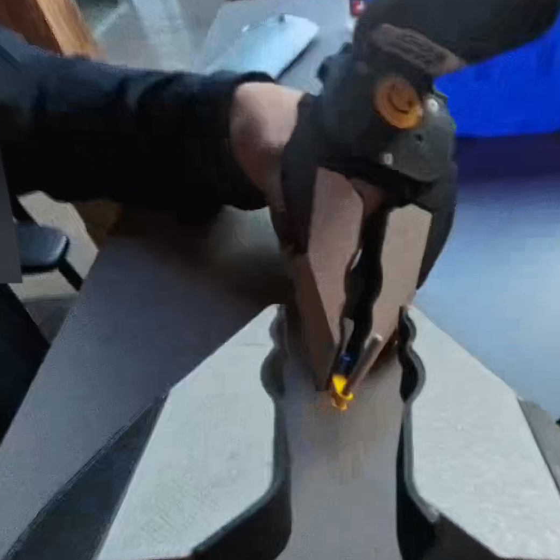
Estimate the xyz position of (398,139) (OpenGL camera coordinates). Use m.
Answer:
(0.059, 0.065, -0.216)

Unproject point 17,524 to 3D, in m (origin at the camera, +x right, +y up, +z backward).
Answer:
(-0.127, -0.123, -0.219)

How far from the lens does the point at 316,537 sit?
0.595ft

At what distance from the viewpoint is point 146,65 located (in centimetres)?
317.4

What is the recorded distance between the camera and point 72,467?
0.236 meters

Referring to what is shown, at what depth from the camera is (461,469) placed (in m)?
0.068

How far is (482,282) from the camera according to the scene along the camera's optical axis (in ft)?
0.899

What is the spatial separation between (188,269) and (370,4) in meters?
0.204

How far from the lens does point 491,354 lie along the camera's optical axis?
0.760ft

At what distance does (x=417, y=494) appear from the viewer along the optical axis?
0.212 feet

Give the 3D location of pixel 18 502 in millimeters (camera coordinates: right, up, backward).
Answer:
(-131, -116, -228)

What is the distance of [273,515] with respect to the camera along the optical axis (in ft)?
0.220

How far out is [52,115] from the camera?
38.0 centimetres
